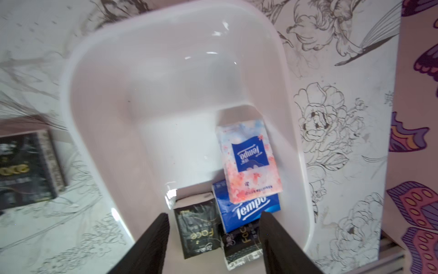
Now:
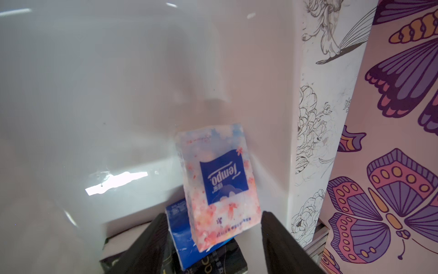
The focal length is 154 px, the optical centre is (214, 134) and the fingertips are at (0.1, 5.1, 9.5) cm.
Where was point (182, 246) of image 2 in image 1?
[224, 210]
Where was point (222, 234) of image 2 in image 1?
[249, 193]
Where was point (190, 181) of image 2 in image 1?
[225, 156]
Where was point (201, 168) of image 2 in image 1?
[232, 148]
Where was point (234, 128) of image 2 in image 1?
[256, 122]
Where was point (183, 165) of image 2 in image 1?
[221, 147]
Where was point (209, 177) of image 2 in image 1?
[238, 154]
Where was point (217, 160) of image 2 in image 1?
[244, 143]
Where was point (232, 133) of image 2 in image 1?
[254, 125]
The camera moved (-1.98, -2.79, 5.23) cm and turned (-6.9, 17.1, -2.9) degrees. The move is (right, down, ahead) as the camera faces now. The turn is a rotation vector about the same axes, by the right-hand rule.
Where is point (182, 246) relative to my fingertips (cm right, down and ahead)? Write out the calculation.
In image 1: (224, 210)
Lens distortion: small
With the camera's turn undone = (224, 210) rotated by (6.9, -17.1, 2.9) degrees = (175, 189)
Disparity in y = 189 - 246 = -57 px
Pixels from centre = 189 - 134 = 55 px
Depth = (focal length * move down - pixels from centre * move ahead) / disparity = (154 * (-2.79) - 55 * 5.23) / (-57) = (-429.66 - 287.65) / (-57) = -717.31 / (-57) = 12.6 cm
Right of the camera: about -2.7 cm
Down from the camera: about 8.6 cm
From the fingertips = (right, down, depth) - fingertips = (-2.7, 8.6, 12.6) - (0.1, 5.1, 9.5) = (-2.8, 3.5, 3.1) cm
Between the fingers? no
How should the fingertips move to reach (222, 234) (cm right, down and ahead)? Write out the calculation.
In image 1: (249, 193)
Lens distortion: small
With the camera's turn undone = (249, 193) rotated by (6.9, -17.1, 2.9) degrees = (200, 172)
Disparity in y = 172 - 234 = -62 px
Pixels from centre = 172 - 134 = 38 px
Depth = (focal length * move down - pixels from centre * move ahead) / disparity = (154 * (-2.79) - 38 * 5.23) / (-62) = (-429.66 - 198.74) / (-62) = -628.4 / (-62) = 10.1 cm
Right of the camera: about 0.5 cm
Down from the camera: about 6.2 cm
From the fingertips = (right, down, depth) - fingertips = (0.5, 6.2, 10.1) - (0.1, 5.1, 9.5) = (0.4, 1.1, 0.6) cm
Between the fingers? maybe
